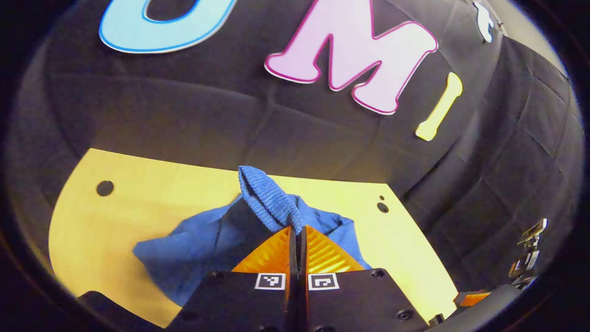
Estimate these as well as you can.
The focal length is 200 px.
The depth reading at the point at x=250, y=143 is 43 centimeters.
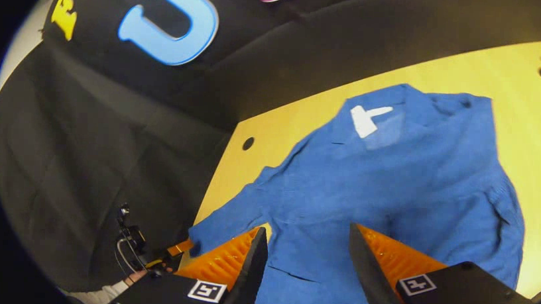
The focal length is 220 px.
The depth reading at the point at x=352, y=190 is 34 centimeters.
